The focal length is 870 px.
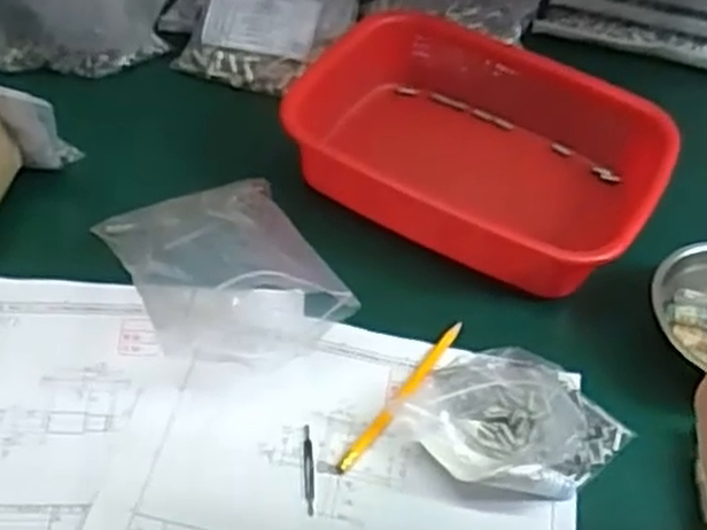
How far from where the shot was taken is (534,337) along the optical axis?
0.677 meters

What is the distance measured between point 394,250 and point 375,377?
0.124m

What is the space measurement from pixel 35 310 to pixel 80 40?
259 millimetres

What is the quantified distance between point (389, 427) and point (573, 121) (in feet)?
1.067

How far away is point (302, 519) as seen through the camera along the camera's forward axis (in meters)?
0.541

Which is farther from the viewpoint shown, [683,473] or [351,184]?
[351,184]

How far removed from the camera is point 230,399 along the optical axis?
58.5 centimetres

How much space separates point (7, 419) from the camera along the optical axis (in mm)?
563

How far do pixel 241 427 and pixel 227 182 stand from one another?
0.691ft

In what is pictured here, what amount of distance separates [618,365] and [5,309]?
45.7 cm

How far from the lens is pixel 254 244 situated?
2.100 feet

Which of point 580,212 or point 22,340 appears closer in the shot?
point 22,340

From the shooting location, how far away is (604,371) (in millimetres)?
670

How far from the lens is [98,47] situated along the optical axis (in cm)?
74.8

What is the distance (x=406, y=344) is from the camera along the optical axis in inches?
24.71

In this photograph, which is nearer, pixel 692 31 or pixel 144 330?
pixel 144 330

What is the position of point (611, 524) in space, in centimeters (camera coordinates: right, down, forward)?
(16.6, 16.8, 56.3)

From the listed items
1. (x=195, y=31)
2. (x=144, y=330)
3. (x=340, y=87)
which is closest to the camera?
(x=144, y=330)

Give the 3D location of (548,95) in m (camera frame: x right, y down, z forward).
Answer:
(0.166, -0.144, 0.742)

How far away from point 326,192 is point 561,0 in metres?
0.319

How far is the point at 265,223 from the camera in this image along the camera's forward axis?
644 millimetres

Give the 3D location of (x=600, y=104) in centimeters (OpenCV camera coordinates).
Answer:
(20.1, -13.0, 70.9)

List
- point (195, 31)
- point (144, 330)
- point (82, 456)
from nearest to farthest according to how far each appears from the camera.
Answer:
point (82, 456) < point (144, 330) < point (195, 31)
